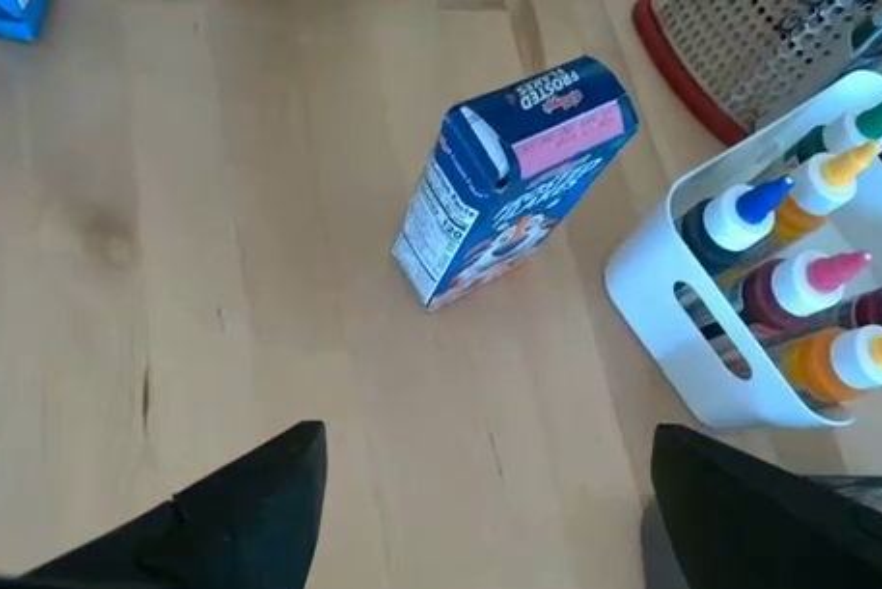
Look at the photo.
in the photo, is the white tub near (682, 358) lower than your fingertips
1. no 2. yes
1
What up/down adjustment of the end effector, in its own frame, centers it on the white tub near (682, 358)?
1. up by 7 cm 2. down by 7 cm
2
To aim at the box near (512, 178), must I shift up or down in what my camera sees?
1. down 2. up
2
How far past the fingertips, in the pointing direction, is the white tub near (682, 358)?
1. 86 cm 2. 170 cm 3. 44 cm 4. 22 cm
4
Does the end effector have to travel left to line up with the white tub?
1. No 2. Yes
1
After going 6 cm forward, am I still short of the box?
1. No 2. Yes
2
